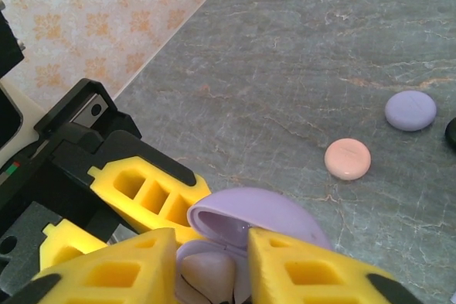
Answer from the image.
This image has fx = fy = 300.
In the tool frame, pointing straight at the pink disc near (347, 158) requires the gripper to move down.
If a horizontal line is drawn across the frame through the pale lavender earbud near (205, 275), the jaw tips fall above it.
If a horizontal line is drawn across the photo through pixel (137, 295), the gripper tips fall above it.
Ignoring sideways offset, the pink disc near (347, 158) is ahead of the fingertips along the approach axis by 222 mm.
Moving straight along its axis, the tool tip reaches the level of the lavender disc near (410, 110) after 242 mm.
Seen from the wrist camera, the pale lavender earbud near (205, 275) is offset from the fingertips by 2 mm left.
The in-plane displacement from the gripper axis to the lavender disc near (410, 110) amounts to 223 mm right and 57 mm down.
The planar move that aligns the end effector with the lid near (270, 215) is 17 mm right and 11 mm up.
